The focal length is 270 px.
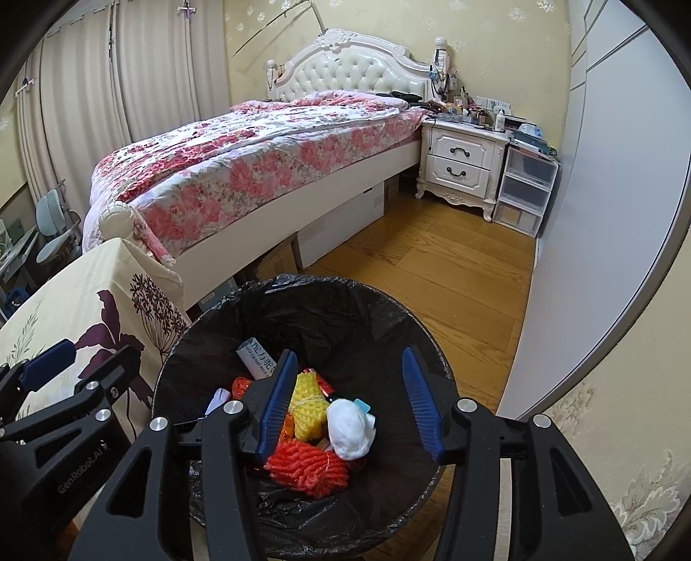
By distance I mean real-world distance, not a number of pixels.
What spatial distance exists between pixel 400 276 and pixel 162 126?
2.79m

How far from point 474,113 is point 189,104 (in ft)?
9.01

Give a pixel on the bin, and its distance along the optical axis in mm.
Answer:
(346,302), 286 mm

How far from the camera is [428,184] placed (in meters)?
1.57

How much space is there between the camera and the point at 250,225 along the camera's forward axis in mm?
769

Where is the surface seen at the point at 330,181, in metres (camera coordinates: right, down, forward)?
(-0.072, -0.427, 0.978)

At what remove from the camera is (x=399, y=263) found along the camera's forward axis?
118.3 centimetres

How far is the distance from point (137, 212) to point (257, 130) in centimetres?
49.4

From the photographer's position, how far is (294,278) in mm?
284

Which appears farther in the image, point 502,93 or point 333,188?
point 502,93

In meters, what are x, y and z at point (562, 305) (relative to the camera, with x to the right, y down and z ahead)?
(0.524, 0.036, 0.497)

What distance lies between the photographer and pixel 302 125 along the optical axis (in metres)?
0.81

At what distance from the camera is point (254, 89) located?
230.7 cm

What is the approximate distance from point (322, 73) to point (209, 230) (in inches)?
80.41

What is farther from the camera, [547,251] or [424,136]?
[424,136]

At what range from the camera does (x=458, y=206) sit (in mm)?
1601

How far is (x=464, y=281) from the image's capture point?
108.7 cm

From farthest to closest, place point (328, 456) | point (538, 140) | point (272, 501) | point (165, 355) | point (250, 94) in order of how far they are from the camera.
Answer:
point (250, 94), point (538, 140), point (165, 355), point (328, 456), point (272, 501)
